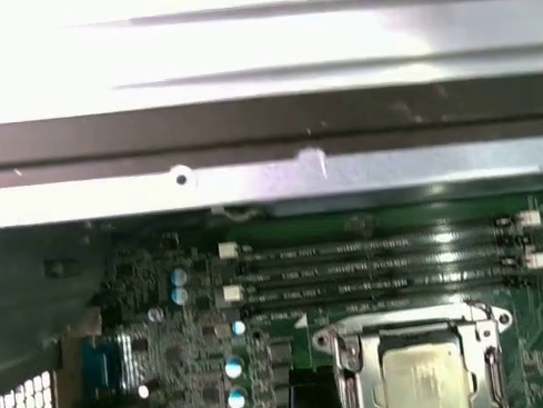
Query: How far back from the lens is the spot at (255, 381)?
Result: 21.7 cm or so.
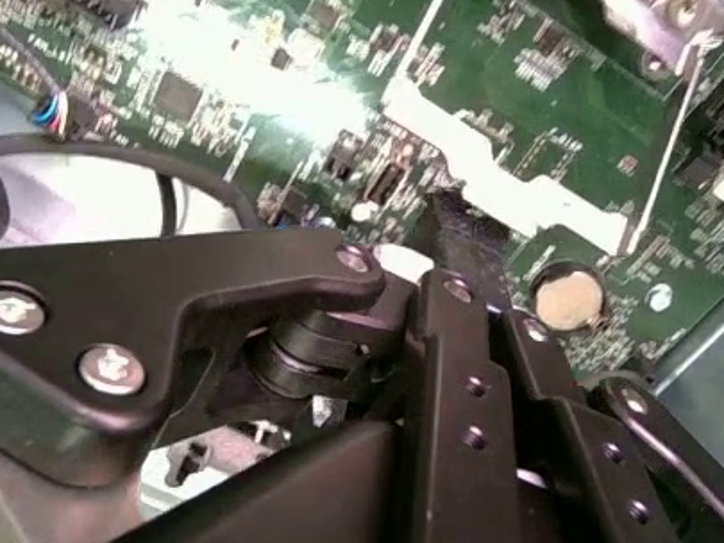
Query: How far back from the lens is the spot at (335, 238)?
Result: 11.9 cm or so.
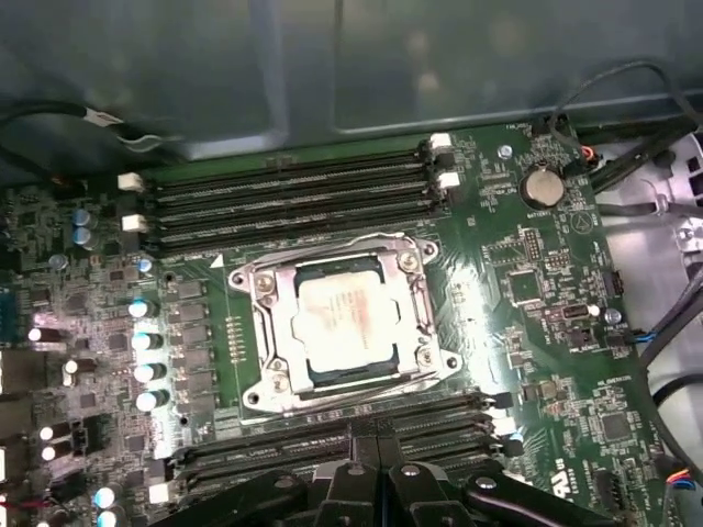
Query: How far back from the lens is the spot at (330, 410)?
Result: 19.9 cm or so.
